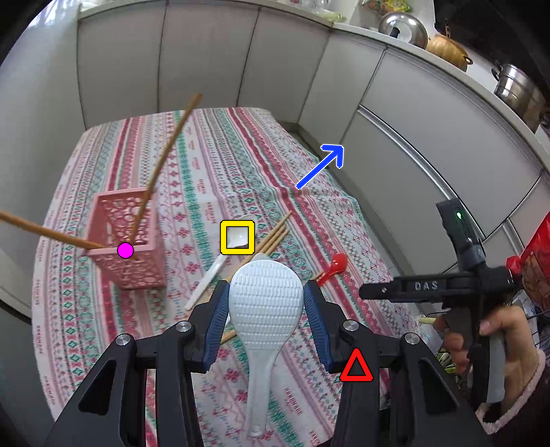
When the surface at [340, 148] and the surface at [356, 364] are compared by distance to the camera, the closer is the surface at [356, 364].
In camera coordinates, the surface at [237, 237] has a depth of 297mm.
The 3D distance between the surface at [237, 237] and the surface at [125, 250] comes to 167mm.
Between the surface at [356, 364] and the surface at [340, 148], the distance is 1045mm.
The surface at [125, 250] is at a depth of 150mm.
